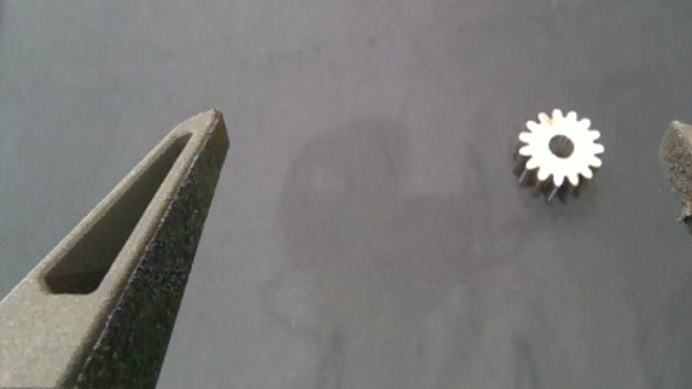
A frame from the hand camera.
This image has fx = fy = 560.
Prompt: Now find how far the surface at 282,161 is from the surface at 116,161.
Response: approx. 4.4 inches

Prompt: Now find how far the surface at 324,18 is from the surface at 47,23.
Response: approx. 8.3 inches

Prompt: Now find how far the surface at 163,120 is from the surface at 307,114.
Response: approx. 3.9 inches

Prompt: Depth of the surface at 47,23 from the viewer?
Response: approx. 17.1 inches

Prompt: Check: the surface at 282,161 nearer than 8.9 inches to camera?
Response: no

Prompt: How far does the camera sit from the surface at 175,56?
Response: approx. 16.2 inches

